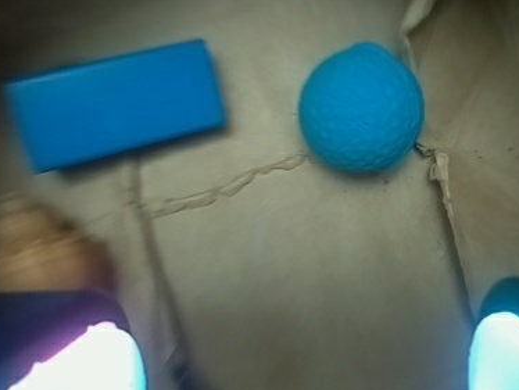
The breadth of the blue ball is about 3.9 centimetres.
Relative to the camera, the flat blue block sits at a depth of 14.4 centimetres.
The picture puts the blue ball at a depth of 13.6 centimetres.
